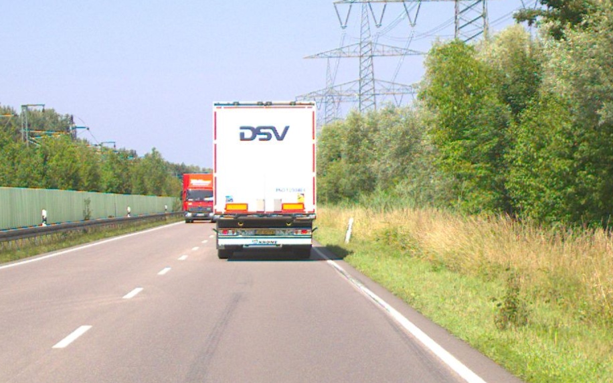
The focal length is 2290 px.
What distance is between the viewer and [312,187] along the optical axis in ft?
184

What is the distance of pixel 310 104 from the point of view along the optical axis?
5624 centimetres

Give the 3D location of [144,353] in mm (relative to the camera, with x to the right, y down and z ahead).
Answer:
(-1561, 1555, 22045)

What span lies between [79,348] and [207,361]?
8.07ft

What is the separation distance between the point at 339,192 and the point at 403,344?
1261 inches

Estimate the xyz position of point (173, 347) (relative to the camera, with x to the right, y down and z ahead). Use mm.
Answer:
(-1345, 1566, 23212)

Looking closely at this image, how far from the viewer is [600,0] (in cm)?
4597

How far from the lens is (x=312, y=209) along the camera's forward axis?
2213 inches

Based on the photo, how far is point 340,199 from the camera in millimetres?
55895

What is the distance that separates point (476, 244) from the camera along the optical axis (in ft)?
149

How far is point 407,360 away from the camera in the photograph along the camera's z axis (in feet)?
69.9

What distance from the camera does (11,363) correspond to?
20964 millimetres

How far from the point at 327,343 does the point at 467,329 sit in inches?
110

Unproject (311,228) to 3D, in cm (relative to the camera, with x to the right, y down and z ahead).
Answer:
(13, 91, 5643)

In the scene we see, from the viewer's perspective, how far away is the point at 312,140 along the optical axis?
56.2 meters
